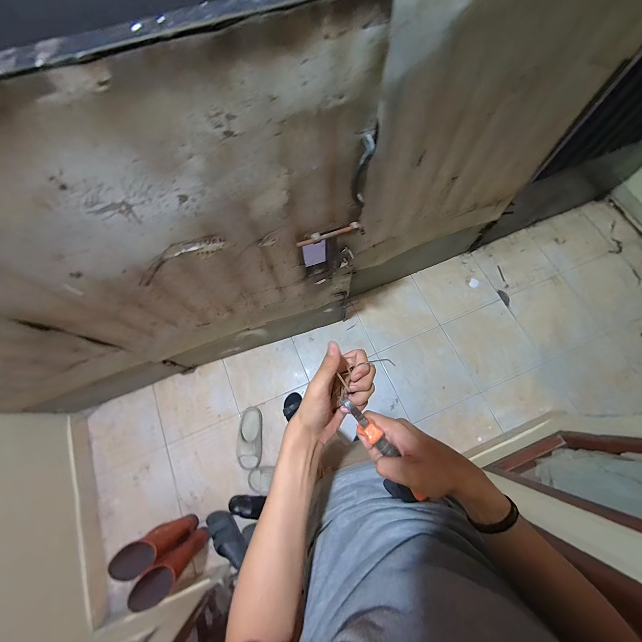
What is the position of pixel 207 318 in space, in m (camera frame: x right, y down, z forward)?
(-0.428, -0.008, 1.074)

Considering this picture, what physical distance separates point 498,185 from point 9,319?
1.68 metres

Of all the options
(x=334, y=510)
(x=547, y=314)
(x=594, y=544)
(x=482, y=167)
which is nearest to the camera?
(x=334, y=510)

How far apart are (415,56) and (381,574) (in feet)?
2.72

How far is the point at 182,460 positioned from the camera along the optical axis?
4.934 feet

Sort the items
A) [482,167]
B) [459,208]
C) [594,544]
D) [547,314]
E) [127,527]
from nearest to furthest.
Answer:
[594,544]
[482,167]
[459,208]
[127,527]
[547,314]

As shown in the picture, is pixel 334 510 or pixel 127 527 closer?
pixel 334 510

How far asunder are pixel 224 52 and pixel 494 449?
177.7 centimetres

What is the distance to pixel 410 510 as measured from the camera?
413 millimetres

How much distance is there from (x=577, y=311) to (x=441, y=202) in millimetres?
1264

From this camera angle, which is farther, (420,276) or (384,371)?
(420,276)

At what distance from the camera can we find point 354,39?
0.39 metres

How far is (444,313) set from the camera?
166.3cm

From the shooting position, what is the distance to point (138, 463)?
1.50m

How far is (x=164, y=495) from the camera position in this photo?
146.4 centimetres

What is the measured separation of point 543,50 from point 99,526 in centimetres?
246.0

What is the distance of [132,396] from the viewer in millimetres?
1614

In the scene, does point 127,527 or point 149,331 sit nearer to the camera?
point 149,331

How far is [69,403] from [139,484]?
22.12 inches

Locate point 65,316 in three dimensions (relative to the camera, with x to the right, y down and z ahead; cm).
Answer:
(-72.1, -1.2, 80.0)

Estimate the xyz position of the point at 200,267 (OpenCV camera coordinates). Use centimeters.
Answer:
(-31.2, -13.8, 73.6)

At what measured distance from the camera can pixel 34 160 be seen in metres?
0.41

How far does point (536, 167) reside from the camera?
1185mm
